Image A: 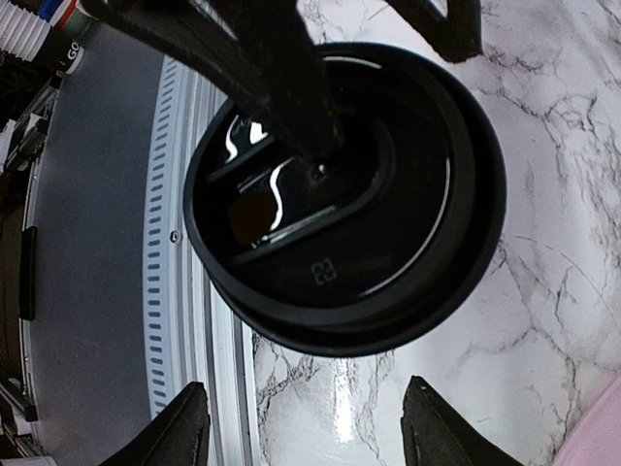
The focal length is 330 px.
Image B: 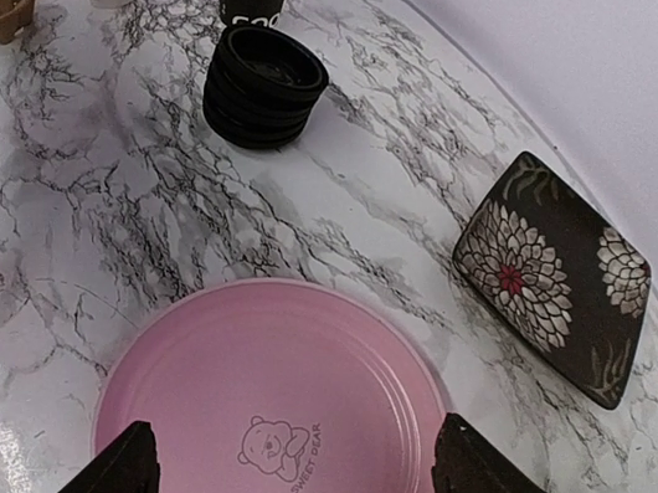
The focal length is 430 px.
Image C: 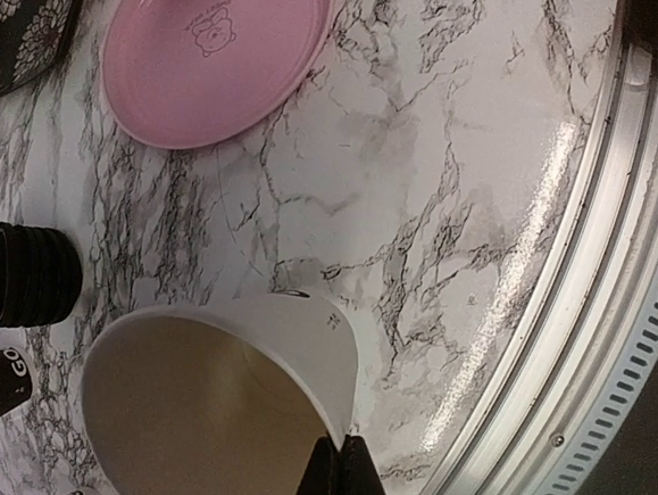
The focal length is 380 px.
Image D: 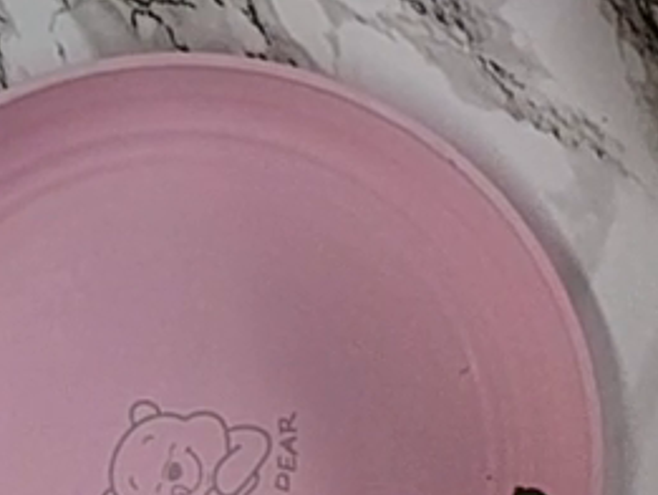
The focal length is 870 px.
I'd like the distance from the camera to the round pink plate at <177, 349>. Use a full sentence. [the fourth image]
Seen from the camera, the round pink plate at <177, 349> lies at a depth of 208mm.
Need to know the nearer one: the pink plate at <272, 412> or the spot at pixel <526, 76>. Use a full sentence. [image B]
Of the two, the pink plate at <272, 412> and the spot at pixel <526, 76>, the one nearest the camera is the pink plate at <272, 412>.
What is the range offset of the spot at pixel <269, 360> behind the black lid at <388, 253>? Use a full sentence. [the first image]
Depth-wise, the spot at pixel <269, 360> exceeds the black lid at <388, 253> by 143mm.
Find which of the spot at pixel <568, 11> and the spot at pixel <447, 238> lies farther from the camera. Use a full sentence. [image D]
Of the spot at pixel <568, 11> and the spot at pixel <447, 238>, the camera is farther from the spot at pixel <568, 11>.
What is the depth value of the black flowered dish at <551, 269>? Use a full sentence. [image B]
The estimated depth of the black flowered dish at <551, 269> from the camera is 346mm.
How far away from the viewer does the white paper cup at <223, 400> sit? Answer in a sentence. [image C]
The distance from the camera to the white paper cup at <223, 400> comes out to 154mm.
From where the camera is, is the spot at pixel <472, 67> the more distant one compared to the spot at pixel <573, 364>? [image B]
yes
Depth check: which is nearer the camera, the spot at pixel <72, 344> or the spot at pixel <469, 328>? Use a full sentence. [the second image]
From the camera's viewpoint, the closer of the spot at pixel <72, 344> and the spot at pixel <469, 328> is the spot at pixel <72, 344>.
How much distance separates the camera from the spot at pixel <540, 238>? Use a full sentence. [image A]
The camera sees the spot at pixel <540, 238> at a depth of 152mm.
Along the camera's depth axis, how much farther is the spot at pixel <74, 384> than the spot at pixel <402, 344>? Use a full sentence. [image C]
The depth of the spot at pixel <74, 384> minus the depth of the spot at pixel <402, 344> comes out to 77mm.
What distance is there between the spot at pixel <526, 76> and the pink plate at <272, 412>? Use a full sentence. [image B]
distance from the spot at pixel <526, 76> to the pink plate at <272, 412> is roughly 498mm
